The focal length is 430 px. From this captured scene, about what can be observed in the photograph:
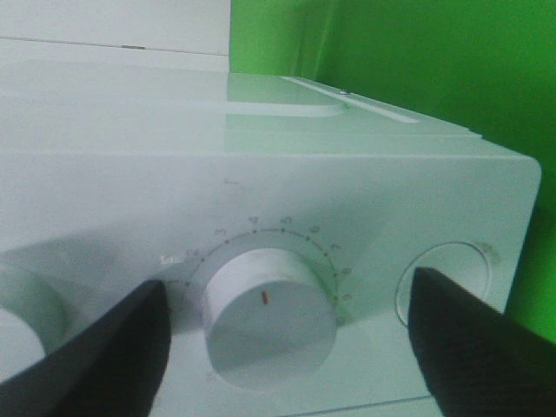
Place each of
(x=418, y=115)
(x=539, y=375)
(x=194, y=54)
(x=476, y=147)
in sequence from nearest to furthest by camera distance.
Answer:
(x=539, y=375), (x=476, y=147), (x=418, y=115), (x=194, y=54)

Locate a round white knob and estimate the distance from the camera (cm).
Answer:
[269, 318], 11.7 cm

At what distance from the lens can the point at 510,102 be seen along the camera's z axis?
0.18m

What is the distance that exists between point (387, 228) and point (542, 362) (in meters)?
0.07

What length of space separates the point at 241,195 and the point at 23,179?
54 mm

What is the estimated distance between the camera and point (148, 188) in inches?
4.52

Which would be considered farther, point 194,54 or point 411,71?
point 194,54

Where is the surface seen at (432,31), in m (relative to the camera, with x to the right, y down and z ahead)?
(0.080, -0.084, 0.228)

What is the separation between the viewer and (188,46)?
846 mm

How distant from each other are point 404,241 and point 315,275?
0.03m

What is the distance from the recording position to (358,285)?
0.458ft

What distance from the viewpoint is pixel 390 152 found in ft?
0.43

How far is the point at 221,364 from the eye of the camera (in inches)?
4.70

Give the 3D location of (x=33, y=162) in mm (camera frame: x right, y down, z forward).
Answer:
(-60, -7, 107)

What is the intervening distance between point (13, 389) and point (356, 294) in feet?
0.32

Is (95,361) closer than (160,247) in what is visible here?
Yes

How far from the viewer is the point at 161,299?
0.375 ft

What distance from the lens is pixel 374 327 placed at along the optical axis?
0.15 m
